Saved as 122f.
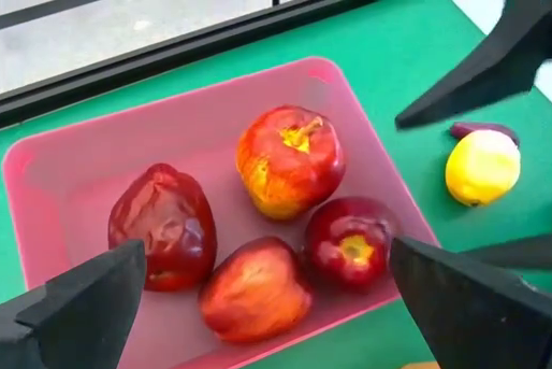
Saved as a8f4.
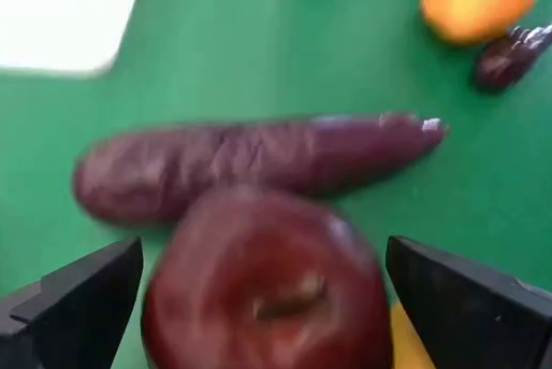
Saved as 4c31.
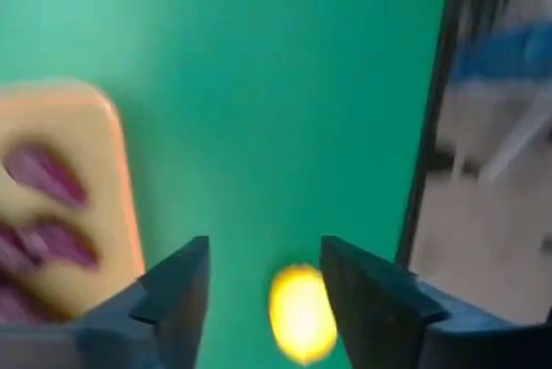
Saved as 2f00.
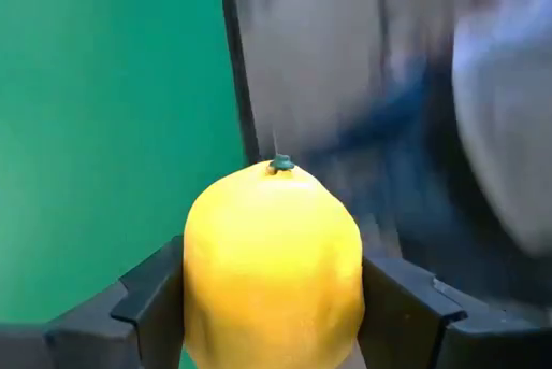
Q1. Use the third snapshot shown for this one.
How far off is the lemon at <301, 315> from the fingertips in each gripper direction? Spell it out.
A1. right by four centimetres; down by eleven centimetres; forward by eleven centimetres

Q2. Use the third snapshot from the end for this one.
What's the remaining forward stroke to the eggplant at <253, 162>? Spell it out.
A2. three centimetres

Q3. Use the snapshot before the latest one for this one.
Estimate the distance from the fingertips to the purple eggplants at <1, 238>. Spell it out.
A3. nineteen centimetres

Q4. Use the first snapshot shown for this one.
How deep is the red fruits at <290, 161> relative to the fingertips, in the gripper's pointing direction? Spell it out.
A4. thirteen centimetres

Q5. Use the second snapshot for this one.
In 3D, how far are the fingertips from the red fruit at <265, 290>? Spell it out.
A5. three centimetres

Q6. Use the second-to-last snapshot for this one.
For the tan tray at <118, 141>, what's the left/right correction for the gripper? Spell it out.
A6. left by nine centimetres

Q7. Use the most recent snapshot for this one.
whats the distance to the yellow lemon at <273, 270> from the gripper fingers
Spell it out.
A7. three centimetres

